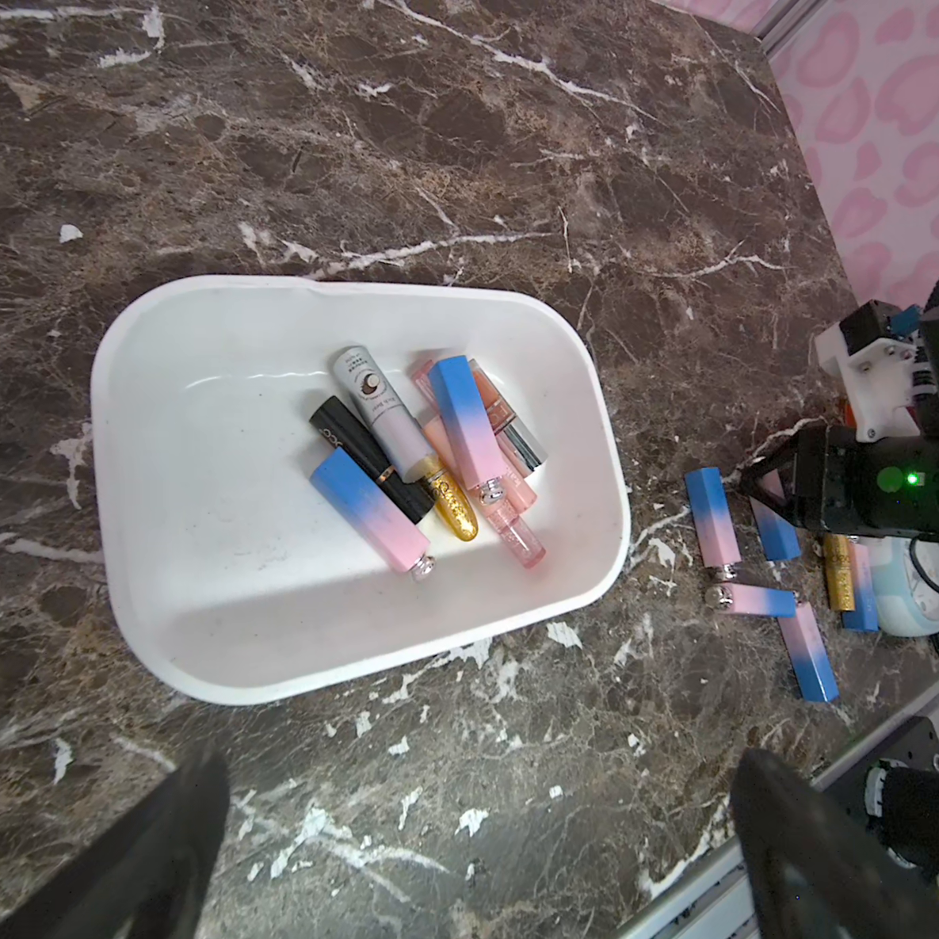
Operator: Is the lipstick at pixel (342, 483) less than 50 cm away from the gripper tips or not? Answer in JSON.
Robot: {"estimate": true}
